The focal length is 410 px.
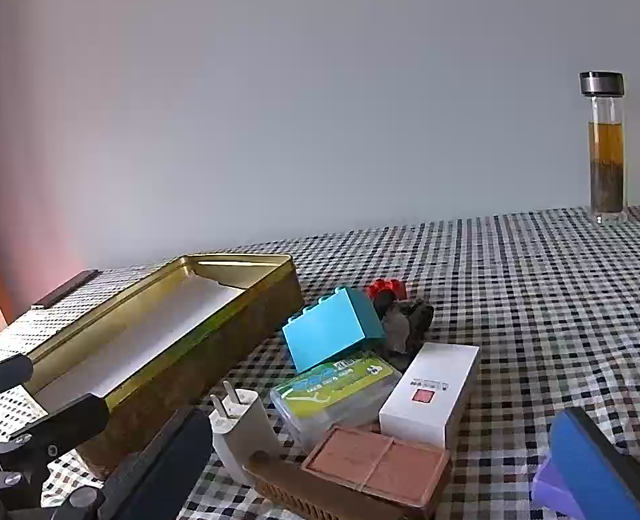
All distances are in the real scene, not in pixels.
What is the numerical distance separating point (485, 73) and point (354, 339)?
459 mm

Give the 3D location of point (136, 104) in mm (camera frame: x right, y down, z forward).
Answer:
(-350, -291, 676)

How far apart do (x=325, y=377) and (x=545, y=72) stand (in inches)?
20.70

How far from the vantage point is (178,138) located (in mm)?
679

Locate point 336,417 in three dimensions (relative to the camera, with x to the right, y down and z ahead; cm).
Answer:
(0.8, 9.3, 23.0)

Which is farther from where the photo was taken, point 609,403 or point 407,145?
point 407,145

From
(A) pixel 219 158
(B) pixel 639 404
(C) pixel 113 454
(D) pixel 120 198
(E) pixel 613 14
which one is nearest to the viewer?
(B) pixel 639 404

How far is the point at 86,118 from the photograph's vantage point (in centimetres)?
71.5

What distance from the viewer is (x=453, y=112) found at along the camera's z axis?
1.794ft

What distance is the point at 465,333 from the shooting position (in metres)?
0.313

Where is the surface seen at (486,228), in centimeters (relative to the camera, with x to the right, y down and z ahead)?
(22.9, -4.6, 53.3)

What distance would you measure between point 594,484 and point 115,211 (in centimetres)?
87.3

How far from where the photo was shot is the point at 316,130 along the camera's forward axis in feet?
2.009

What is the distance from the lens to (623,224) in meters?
0.455

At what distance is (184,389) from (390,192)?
17.14 inches

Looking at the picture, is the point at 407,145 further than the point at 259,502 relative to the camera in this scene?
Yes

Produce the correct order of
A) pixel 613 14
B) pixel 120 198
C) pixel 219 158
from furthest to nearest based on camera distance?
pixel 120 198
pixel 219 158
pixel 613 14

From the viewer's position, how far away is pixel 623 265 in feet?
1.147

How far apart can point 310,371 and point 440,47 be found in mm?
488

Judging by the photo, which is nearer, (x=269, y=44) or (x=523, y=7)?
(x=523, y=7)

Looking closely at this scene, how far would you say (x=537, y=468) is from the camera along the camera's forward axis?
0.174m

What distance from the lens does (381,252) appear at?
532mm

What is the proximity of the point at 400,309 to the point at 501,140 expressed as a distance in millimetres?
372
